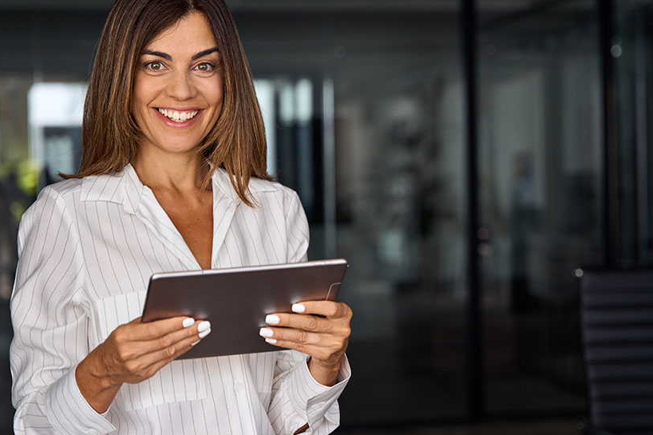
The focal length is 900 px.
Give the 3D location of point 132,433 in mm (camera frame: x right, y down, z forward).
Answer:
(-282, 314, 1314)

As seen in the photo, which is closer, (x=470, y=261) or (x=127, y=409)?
(x=127, y=409)

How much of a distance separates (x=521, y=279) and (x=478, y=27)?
1.62 metres

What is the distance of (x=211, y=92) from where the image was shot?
1.42 meters

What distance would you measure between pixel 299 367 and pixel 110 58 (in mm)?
555

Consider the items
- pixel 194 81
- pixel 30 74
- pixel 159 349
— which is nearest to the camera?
pixel 159 349

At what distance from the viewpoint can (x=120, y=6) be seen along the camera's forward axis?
1.37 meters

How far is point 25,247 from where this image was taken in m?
1.32

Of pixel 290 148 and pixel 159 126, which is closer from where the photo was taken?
pixel 159 126

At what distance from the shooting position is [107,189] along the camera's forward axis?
1396 millimetres

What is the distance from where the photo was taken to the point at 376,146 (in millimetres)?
5561

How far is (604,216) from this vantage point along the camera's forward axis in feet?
18.9

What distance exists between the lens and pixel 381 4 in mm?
5519

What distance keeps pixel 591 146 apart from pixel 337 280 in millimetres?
4918

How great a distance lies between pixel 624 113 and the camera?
5742 mm

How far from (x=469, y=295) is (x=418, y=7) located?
1822 mm

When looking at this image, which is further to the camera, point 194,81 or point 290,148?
point 290,148

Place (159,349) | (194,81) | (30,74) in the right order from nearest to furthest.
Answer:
1. (159,349)
2. (194,81)
3. (30,74)

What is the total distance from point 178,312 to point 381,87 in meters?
4.53

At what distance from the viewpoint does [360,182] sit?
5.55 meters

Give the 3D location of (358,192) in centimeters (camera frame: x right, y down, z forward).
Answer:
(19, -15, 555)

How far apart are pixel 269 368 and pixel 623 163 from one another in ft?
15.7

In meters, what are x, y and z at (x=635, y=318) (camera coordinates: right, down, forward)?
(1.05, 0.35, 3.08)
